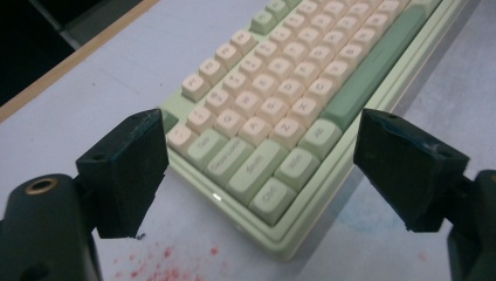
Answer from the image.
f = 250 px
Operator: If the gripper ignored the item closer to the image's bottom edge, which of the Ctrl key at (274, 197) or the green space bar would it pick?
Robot: the green space bar
Operator: In a per-half count of items, which half's total, left or right, does the green space bar add to?
Robot: right
Operator: Should the camera swing left or right to bring the green space bar toward the centre of the view?
Robot: right
